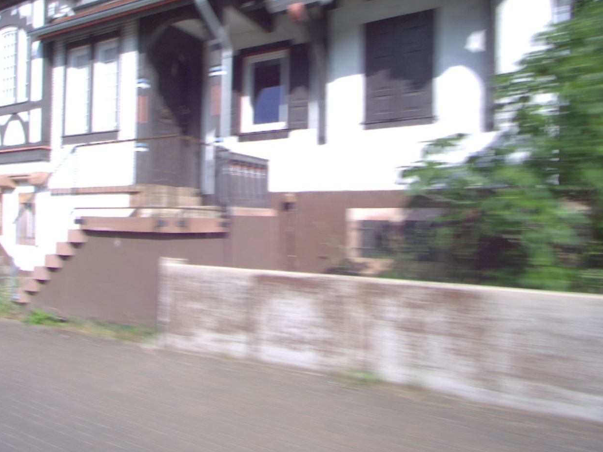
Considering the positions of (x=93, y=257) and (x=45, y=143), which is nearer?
(x=93, y=257)

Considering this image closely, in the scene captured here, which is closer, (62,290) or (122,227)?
(122,227)

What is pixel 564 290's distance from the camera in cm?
418

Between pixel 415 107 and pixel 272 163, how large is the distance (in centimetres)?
245

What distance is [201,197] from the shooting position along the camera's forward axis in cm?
836

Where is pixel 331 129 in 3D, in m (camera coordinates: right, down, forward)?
(0.46, -1.45, 7.49)

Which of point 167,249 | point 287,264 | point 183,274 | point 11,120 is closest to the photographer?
point 183,274

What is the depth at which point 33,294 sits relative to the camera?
676 centimetres

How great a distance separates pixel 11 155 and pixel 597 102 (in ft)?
28.9

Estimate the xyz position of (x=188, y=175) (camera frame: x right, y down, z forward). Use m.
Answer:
(-1.99, -0.86, 8.27)

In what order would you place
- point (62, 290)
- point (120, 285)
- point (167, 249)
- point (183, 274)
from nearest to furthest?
point (183, 274) → point (167, 249) → point (120, 285) → point (62, 290)

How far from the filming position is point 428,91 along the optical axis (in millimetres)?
6819

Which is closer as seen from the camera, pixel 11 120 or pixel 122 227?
pixel 122 227

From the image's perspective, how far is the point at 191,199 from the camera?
25.6ft

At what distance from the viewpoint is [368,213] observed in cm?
714

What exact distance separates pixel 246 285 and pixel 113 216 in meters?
2.63

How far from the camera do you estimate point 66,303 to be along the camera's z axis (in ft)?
21.3

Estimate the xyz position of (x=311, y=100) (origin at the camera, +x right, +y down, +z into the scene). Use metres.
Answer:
(0.14, -1.93, 7.62)

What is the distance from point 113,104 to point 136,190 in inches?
60.3

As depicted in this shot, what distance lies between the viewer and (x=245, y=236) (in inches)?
279

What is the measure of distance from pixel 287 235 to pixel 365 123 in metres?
2.06

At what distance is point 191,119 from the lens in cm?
831

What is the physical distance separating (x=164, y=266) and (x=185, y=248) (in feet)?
3.17
